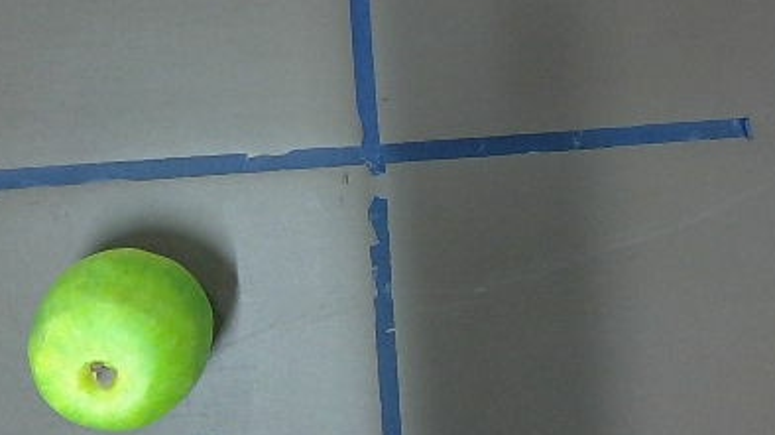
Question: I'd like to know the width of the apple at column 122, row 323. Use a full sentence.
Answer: The apple at column 122, row 323 is approximately 7.8 cm in width.

